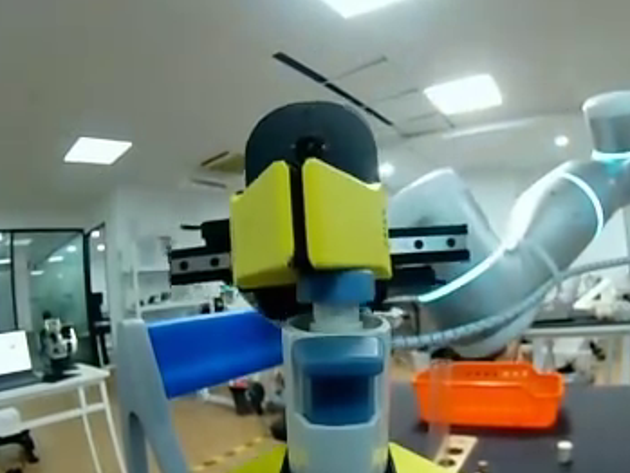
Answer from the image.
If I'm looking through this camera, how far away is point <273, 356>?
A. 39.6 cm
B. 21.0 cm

A

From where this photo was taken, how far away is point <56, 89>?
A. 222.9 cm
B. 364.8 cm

A

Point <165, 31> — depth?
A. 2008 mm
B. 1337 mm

A

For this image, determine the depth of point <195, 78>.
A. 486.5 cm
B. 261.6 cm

B

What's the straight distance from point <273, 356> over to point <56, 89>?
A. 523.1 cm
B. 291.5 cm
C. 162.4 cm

B

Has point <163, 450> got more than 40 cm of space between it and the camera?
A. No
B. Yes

A

